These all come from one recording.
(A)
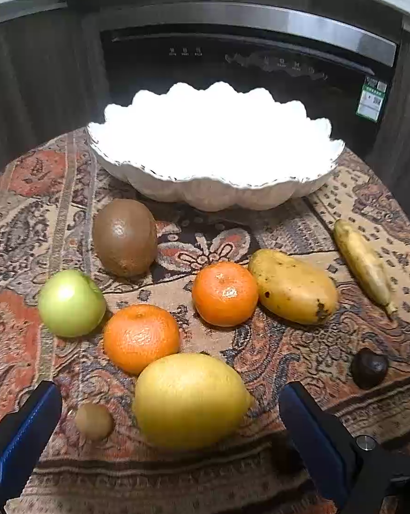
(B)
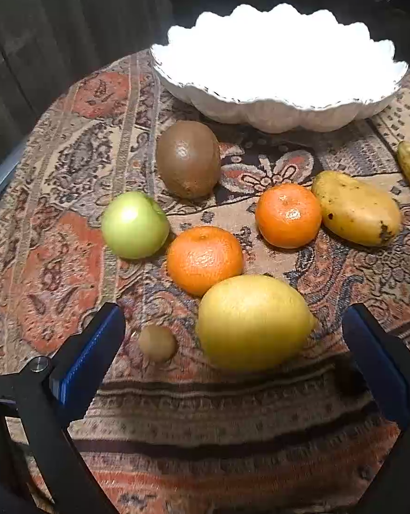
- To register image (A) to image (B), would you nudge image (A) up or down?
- up
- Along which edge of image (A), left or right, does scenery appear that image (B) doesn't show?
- right
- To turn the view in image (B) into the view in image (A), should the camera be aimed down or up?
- up
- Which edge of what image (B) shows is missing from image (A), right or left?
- left
